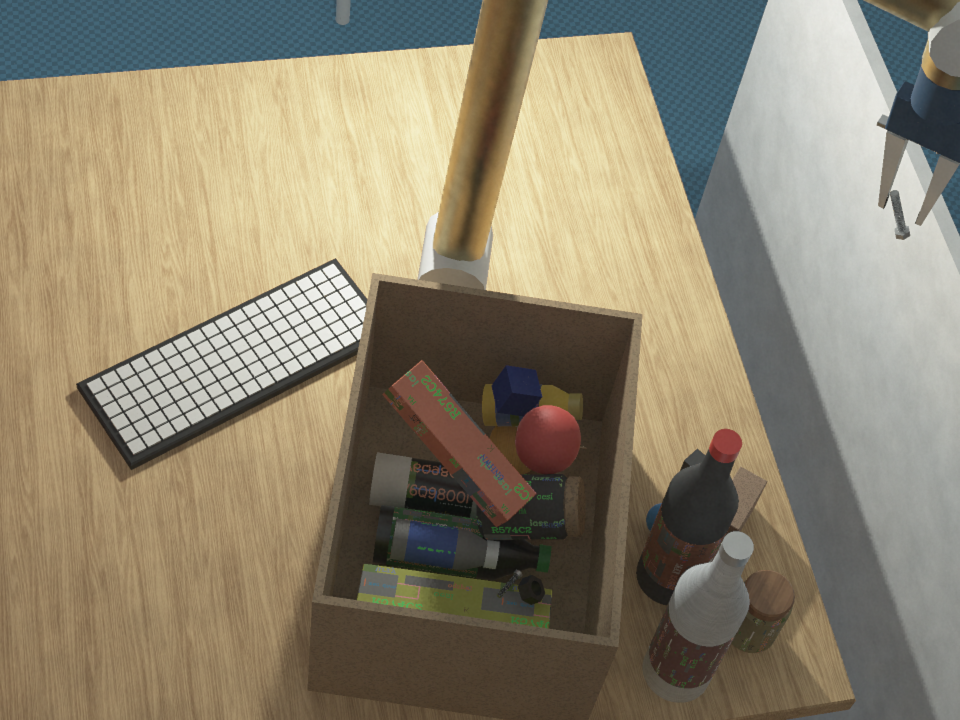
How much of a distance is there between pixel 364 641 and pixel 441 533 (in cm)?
17.3

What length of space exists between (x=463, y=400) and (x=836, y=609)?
728 millimetres

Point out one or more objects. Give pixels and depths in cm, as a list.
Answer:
- block (516,391): 189.6 cm
- bottle (699,623): 173.5 cm

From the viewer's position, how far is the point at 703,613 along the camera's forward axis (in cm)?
172.7

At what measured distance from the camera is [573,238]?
222.9 cm

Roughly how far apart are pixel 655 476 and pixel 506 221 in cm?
40.6

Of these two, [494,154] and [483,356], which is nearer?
[494,154]

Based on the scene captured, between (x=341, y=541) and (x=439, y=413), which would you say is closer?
(x=439, y=413)

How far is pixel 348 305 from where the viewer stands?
6.950 feet

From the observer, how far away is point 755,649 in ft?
6.292

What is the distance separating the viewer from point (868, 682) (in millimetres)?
2384

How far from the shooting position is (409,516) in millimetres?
1908

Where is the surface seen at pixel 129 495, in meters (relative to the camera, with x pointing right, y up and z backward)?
(-0.397, -0.154, -1.960)

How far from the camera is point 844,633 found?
2.449 meters

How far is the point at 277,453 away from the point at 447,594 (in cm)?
30.7

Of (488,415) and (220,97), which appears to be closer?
(488,415)

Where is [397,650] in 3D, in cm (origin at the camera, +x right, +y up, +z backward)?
(-8.3, -29.3, -174.3)

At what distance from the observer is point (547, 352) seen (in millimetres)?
1969
